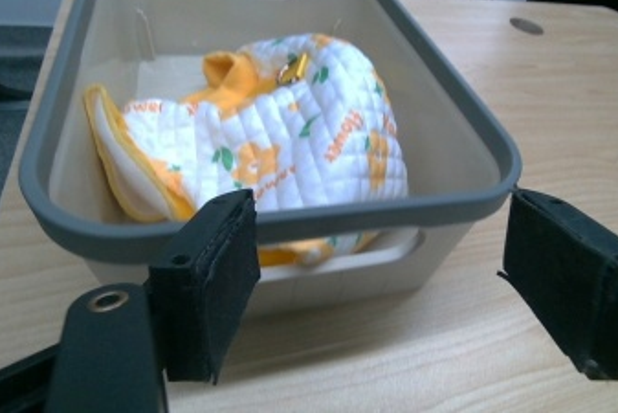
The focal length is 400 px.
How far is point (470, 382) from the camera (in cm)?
19.8
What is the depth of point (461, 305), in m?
0.227
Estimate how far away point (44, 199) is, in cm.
12.1
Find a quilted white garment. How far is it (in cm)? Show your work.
Location: (285, 133)
Edge pixels: (98, 143), (392, 111)
Size in pixels = sqrt((392 - 98)^2 + (143 - 111)^2) = 296 px
Real size: about 14.3 cm
Depth = focal length * real size / size in pixels = 400 * 14.3 / 296 = 19.3 cm
